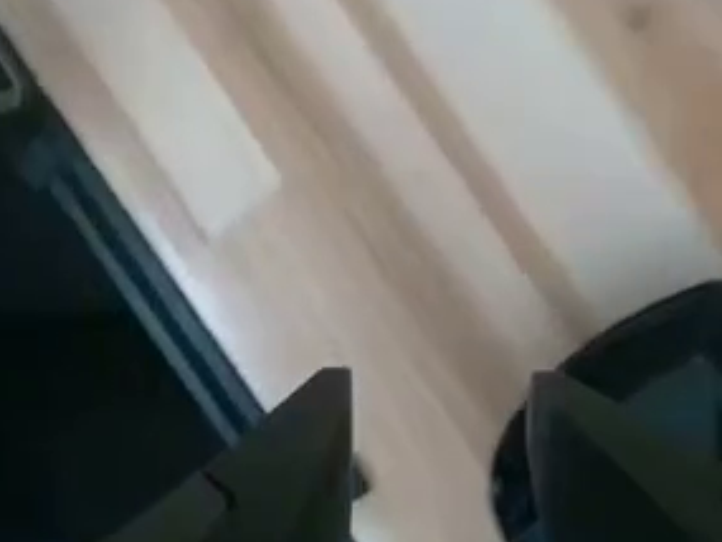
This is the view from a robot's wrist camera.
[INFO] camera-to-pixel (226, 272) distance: 25 centimeters
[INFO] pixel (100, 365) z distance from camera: 28 centimeters
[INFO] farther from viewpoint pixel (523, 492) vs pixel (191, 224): pixel (191, 224)
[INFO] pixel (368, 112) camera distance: 21 centimeters
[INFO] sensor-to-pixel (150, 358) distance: 27 centimeters
